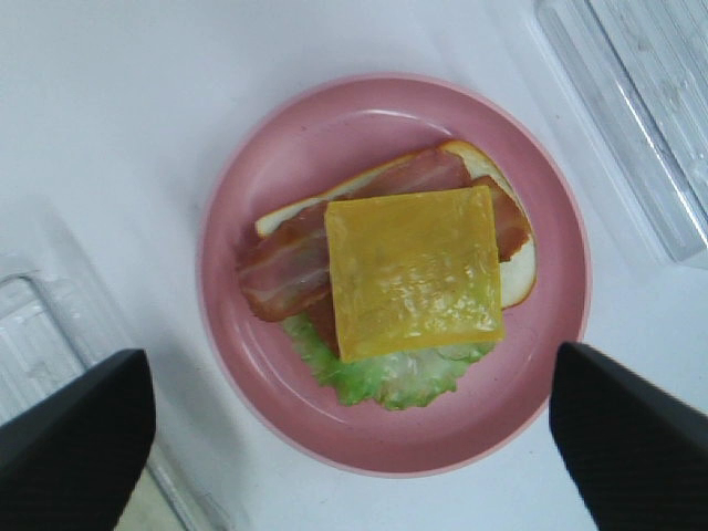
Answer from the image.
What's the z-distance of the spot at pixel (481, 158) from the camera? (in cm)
About 29.8cm.
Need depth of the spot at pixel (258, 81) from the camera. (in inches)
About 12.2in.
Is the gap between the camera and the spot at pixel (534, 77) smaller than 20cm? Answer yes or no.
No.
